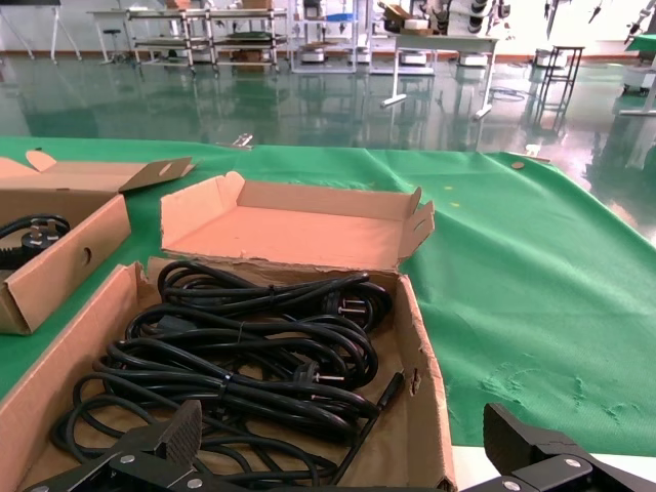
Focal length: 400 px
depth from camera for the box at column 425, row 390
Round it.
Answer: Around 9in
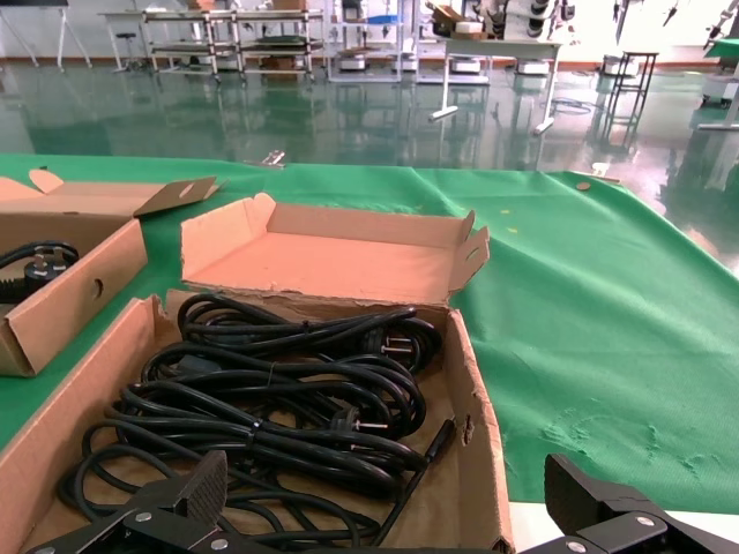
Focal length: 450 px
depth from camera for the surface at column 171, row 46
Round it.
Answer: Around 215in
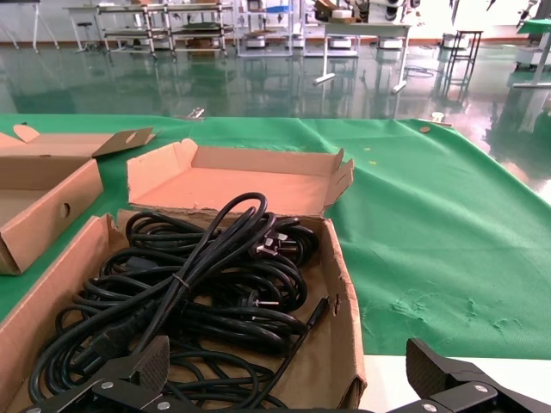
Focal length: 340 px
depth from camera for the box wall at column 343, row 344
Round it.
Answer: Around 9in
